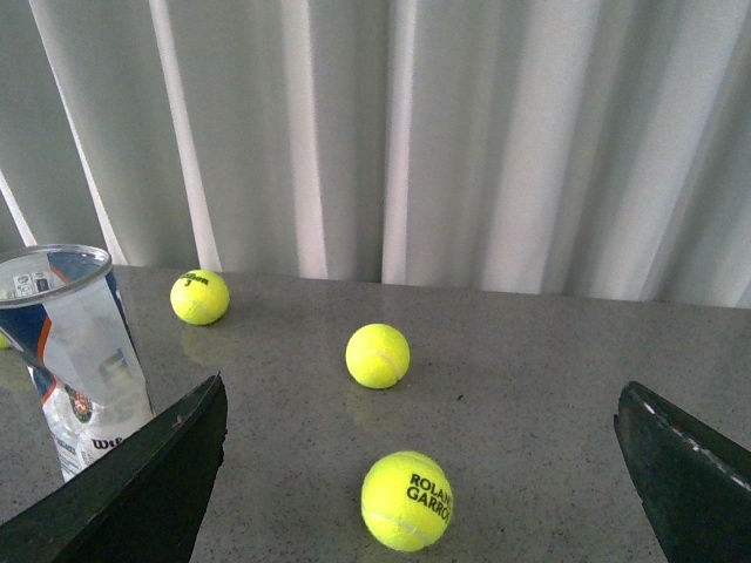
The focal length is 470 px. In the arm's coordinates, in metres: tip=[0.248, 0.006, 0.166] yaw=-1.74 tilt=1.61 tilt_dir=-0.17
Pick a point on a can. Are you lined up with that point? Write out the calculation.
Can: at (72, 352)
Where the gripper would land if it went straight down: below the image
Offset right in the image ≈ -0.181 m
Offset up in the image ≈ 0.135 m
Image right, in the arm's axes = (cos(yaw), sin(yaw)) = (cos(-1.74), sin(-1.74)) = (-0.168, -0.986)
Image up, in the arm's axes = (-sin(yaw), cos(yaw)) = (0.986, -0.168)
Move = offset right × image right + offset up × image up = -0.181 × (-0.168, -0.986) + 0.135 × (0.986, -0.168) = (0.164, 0.156) m
Goal = tip + move = (0.248, 0.006) + (0.164, 0.156) = (0.412, 0.162) m
Distance to move = √(0.164² + 0.156²) = 0.226 m
Lined up (within 0.02 m)? 0.226 ≥ 0.02, so no
